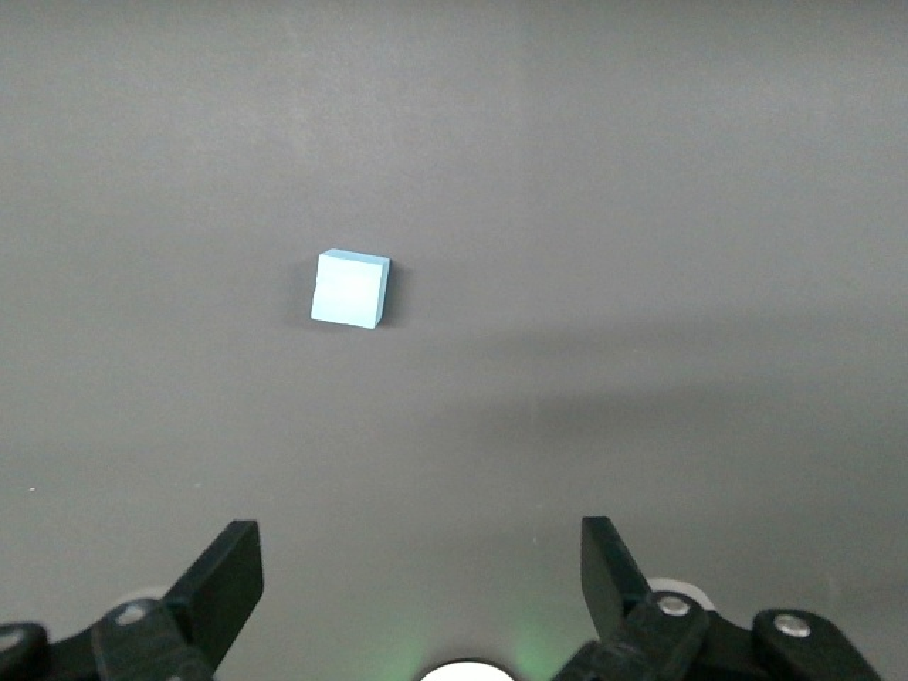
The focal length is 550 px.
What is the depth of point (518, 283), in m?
0.561
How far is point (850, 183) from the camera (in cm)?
54.0
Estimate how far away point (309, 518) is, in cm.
62.5
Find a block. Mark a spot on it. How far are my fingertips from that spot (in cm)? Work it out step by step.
Where the fingertips would meet: at (423, 554), depth ≈ 16.4 cm
Block: at (351, 280), depth ≈ 49.6 cm
Forward = object depth − fingertip depth = 49.6 − 16.4 = 33.2 cm
Right of the fingertips ≈ -8.6 cm
Down from the fingertips ≈ -12.2 cm
Distance = √(forward² + right² + down²) = √(33.2² + (-8.6)² + (-12.2)²) = 36.4 cm
